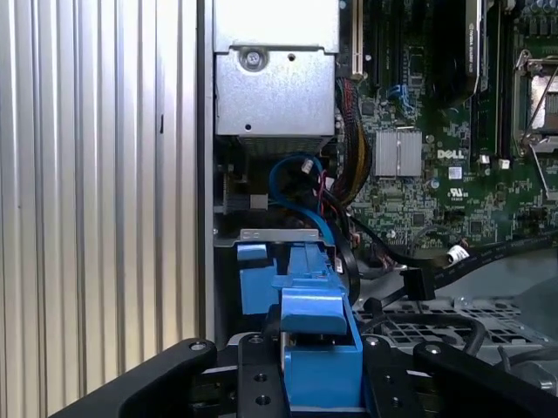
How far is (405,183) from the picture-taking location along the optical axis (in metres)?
0.33

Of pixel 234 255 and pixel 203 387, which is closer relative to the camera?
pixel 203 387

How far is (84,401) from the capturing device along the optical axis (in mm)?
80

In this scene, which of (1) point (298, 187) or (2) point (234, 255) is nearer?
(2) point (234, 255)

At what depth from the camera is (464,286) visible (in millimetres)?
349

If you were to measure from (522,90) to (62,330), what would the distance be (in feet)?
1.68

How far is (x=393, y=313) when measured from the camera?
304mm

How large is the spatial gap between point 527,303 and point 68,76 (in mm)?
475

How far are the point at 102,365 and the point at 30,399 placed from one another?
0.255ft

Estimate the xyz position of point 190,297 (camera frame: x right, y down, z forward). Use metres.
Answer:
(-0.090, 0.086, 0.347)

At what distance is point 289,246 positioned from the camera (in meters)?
0.20

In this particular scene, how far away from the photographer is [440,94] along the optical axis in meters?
0.29

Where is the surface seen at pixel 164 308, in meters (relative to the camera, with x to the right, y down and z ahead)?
(-0.116, 0.097, 0.347)

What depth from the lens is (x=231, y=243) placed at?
0.20m

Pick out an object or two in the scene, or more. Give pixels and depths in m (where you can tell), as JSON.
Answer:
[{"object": "glossy blue cable", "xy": [302, 210]}, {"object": "perforated grey metal cage", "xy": [418, 332], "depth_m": 0.283}, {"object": "black wire connector", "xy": [417, 284]}]

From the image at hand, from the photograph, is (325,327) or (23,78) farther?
(23,78)

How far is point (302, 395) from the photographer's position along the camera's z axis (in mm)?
100

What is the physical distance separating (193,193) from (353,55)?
19.9 cm
